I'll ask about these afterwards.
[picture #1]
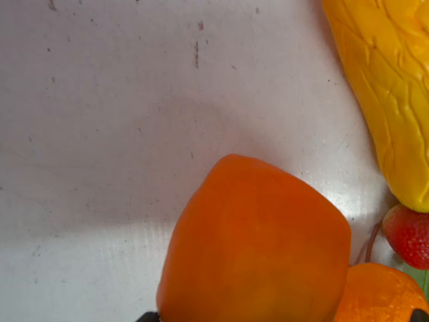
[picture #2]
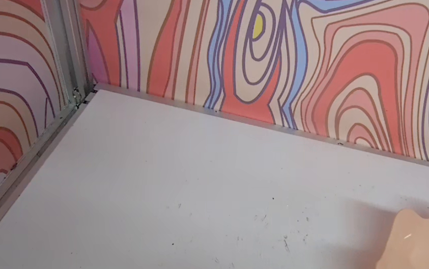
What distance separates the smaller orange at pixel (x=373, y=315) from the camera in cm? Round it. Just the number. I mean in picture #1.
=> 11
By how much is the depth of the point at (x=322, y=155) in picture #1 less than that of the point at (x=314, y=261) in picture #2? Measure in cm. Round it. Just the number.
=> 24
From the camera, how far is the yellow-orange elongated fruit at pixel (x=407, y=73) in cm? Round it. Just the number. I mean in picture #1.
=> 10
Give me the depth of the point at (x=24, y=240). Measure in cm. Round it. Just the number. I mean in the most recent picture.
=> 38
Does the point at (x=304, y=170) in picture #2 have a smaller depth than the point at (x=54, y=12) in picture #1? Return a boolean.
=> false
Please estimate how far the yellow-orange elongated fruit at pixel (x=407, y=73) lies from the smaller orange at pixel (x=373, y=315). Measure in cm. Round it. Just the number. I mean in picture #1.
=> 10
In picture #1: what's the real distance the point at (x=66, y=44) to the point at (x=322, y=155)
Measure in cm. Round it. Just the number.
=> 12
